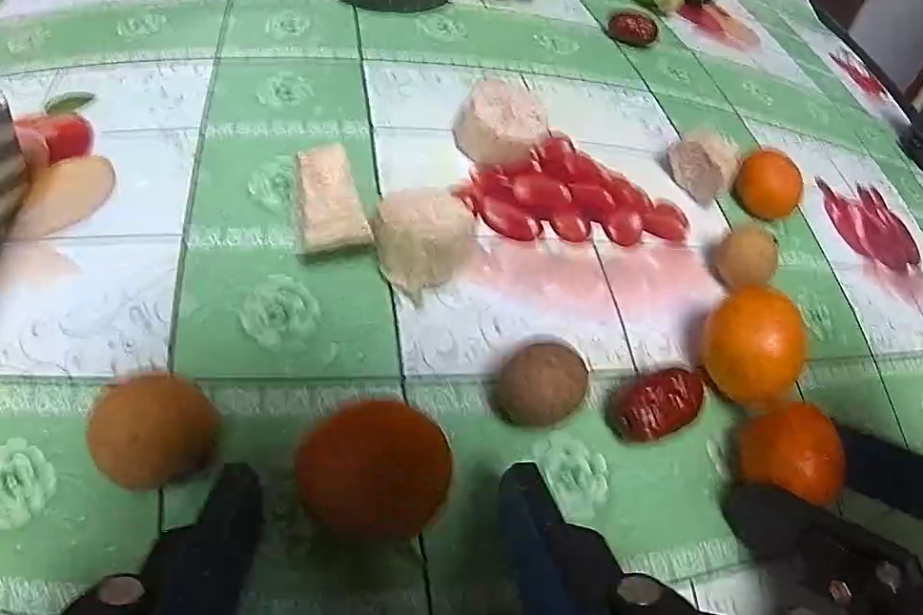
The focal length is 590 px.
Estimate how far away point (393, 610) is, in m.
0.114
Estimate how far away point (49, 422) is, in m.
0.127
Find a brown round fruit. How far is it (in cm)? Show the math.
Position in the image: (542, 385)
Edge pixels: (541, 341), (541, 426)
Span in pixels = 426 - 341 = 85 px
True span ~ 2.0 cm
Depth = focal length * true span / span in pixels = 590 * 2.0 / 85 = 13.9 cm
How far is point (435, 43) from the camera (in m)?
0.234
